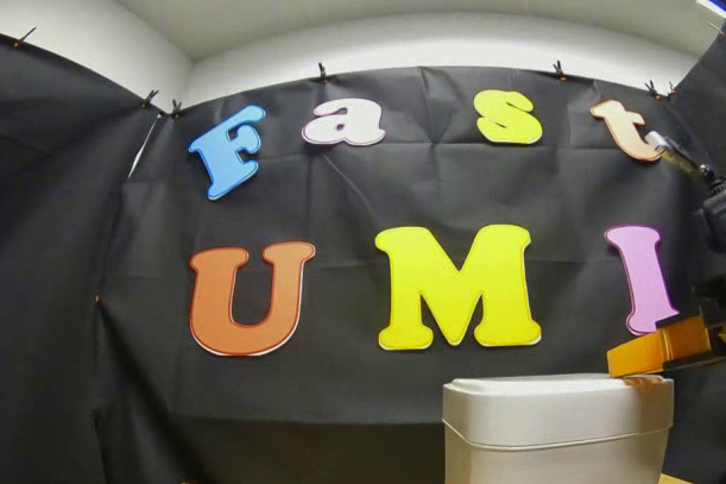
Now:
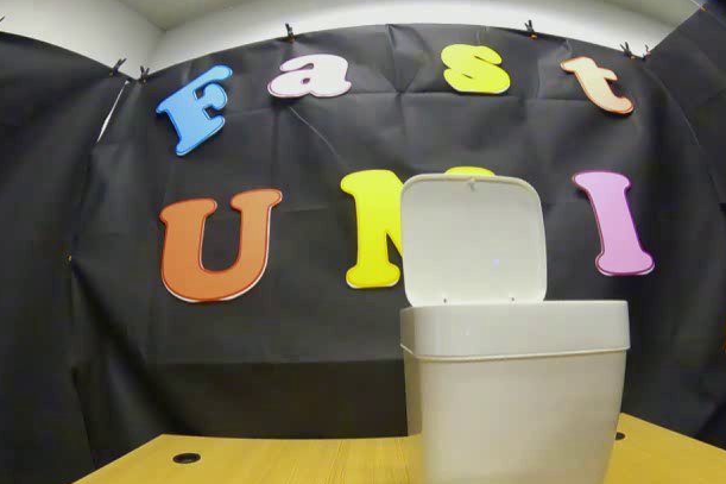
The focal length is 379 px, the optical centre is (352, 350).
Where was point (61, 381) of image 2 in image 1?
[81, 422]
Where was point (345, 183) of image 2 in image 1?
[379, 240]
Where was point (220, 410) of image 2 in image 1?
[245, 465]
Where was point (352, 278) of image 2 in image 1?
[384, 340]
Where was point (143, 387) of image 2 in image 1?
[166, 438]
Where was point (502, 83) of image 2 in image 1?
[534, 133]
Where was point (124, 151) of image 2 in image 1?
[155, 191]
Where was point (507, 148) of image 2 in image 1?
[541, 202]
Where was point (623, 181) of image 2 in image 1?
[653, 235]
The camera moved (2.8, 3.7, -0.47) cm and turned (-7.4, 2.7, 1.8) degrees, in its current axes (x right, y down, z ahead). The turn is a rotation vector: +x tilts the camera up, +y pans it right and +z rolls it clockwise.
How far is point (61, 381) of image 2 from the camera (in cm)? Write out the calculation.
Same point in image 1: (81, 422)
Lens distortion: too large to triangulate
Depth ≈ 66.9 cm
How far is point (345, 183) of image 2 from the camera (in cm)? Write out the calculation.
Same point in image 1: (379, 240)
Lens distortion: too large to triangulate
Depth ≈ 71.5 cm
